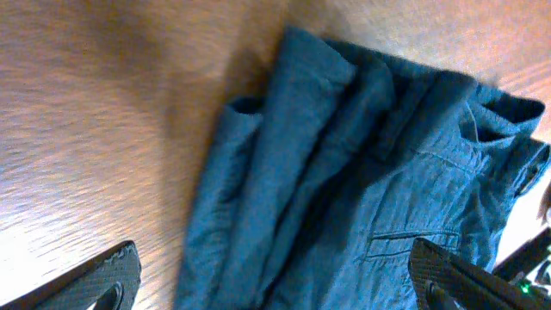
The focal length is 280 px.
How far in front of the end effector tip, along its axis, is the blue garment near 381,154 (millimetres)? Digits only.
68
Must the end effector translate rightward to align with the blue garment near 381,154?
yes
